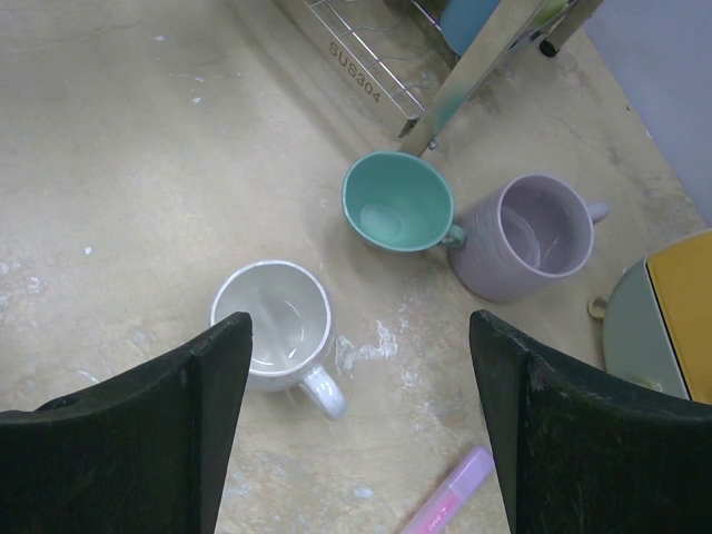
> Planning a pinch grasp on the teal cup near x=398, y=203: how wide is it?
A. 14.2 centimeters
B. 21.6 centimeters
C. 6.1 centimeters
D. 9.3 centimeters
D
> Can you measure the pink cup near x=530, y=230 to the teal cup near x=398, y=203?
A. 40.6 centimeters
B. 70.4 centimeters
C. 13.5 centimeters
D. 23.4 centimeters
C
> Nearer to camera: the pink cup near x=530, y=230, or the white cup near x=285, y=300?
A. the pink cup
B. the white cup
B
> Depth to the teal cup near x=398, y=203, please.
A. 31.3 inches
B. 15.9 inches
B
